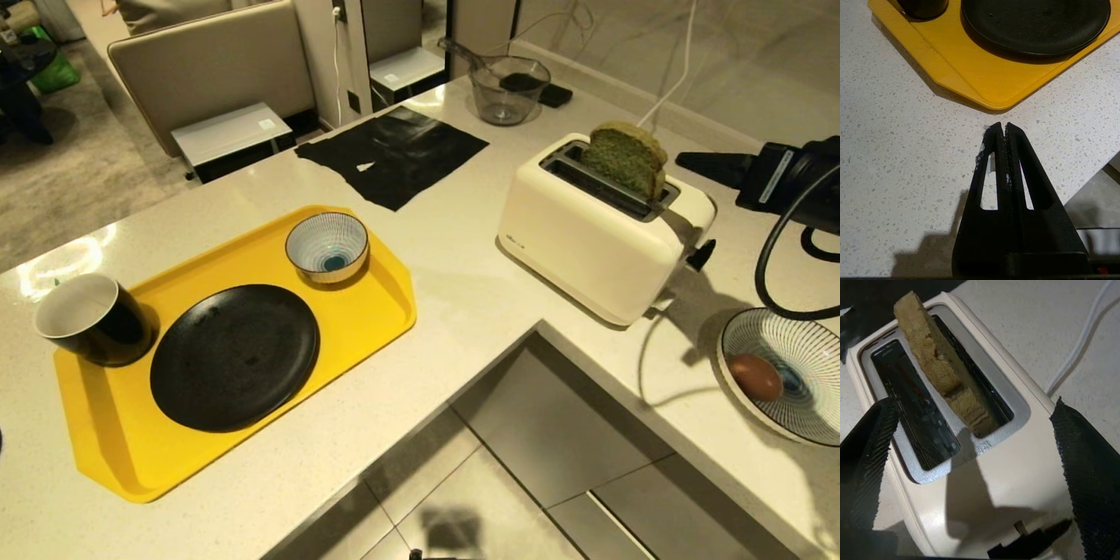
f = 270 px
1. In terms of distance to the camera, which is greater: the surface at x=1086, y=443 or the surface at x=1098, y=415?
The surface at x=1098, y=415
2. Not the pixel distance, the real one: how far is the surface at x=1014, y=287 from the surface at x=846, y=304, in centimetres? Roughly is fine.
34 cm
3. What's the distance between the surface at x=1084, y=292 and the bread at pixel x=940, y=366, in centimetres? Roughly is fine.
38 cm
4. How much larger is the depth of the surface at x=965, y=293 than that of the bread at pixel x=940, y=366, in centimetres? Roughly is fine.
33 cm
